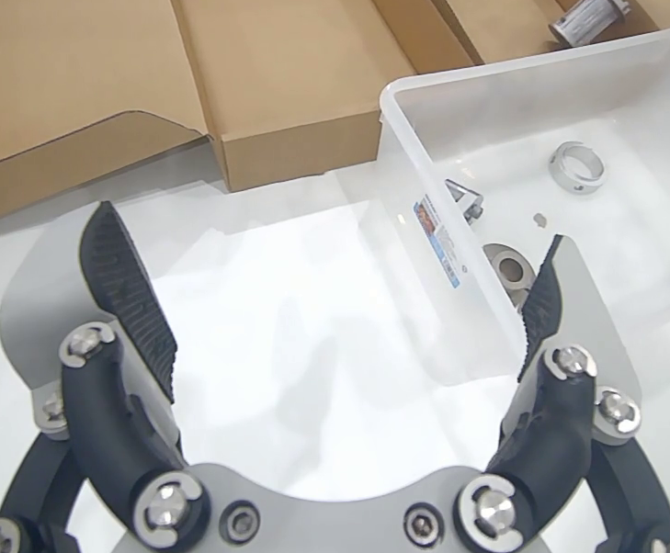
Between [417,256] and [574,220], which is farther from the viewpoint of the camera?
[574,220]

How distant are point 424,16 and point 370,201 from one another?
6.92 inches

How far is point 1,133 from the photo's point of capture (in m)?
0.29

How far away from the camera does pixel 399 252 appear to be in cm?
33.6

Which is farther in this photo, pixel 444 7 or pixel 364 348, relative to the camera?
pixel 444 7

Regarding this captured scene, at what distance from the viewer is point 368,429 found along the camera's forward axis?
290mm

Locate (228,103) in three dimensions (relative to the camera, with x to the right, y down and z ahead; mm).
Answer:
(-92, -149, 361)

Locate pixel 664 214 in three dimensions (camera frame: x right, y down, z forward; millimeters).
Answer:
(291, -54, 390)

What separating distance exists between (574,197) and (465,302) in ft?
0.64

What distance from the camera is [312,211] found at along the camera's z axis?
34.0 centimetres

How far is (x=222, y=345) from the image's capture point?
0.966 ft

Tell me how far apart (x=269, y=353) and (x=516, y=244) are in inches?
8.28

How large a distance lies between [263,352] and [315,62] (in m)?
0.27

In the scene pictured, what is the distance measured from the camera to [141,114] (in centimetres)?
23.5

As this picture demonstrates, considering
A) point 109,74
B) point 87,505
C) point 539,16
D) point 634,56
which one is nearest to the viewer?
point 87,505

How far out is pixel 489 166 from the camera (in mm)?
382

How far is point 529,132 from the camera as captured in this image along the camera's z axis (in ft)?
1.31

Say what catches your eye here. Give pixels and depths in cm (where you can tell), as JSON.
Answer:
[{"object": "white worktop", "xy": [281, 301], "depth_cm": 31.1}, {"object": "clear plastic bin", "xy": [539, 64]}]
